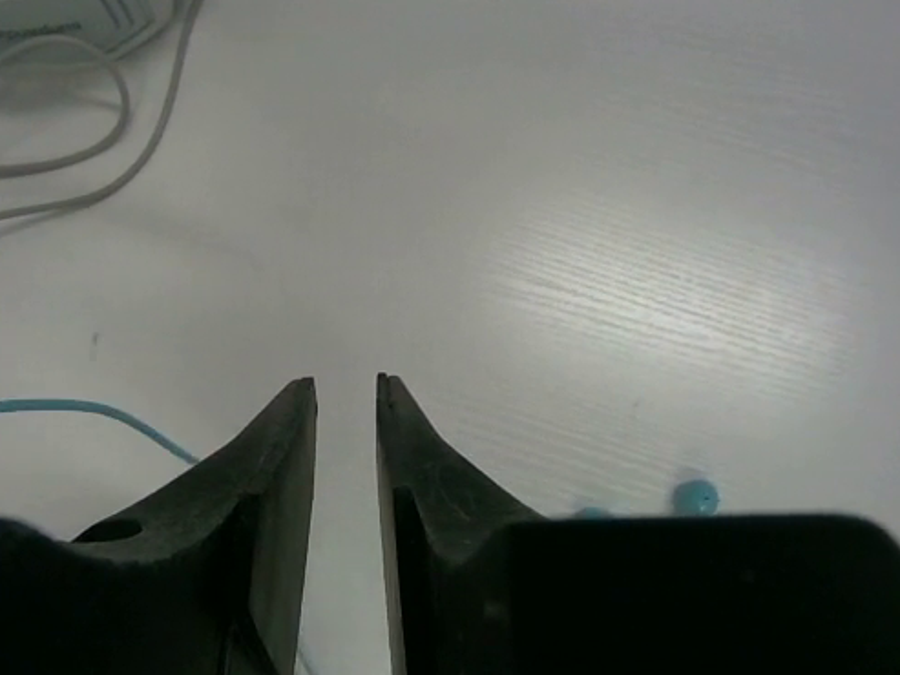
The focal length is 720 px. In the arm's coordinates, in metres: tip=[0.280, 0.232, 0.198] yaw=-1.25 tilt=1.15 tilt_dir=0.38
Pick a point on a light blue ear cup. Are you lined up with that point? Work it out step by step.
Light blue ear cup: pixel (698, 497)
Where the gripper would land, going straight down: (414, 448)
Gap right in the image ≈ 0.116 m
Gap up in the image ≈ -0.023 m
Image right, in the arm's axes = (cos(yaw), sin(yaw)) = (cos(-1.25), sin(-1.25)) = (0.315, -0.949)
Image up, in the arm's axes = (-sin(yaw), cos(yaw)) = (0.949, 0.315)
Move = gap right × image right + gap up × image up = 0.116 × (0.315, -0.949) + (-0.023) × (0.949, 0.315) = (0.015, -0.117) m
Target = tip + move = (0.280, 0.232) + (0.015, -0.117) = (0.295, 0.115) m
Distance to move = √(0.015² + (-0.117)²) = 0.118 m
Lined up (within 0.02 m)? 0.118 ≥ 0.02, so no
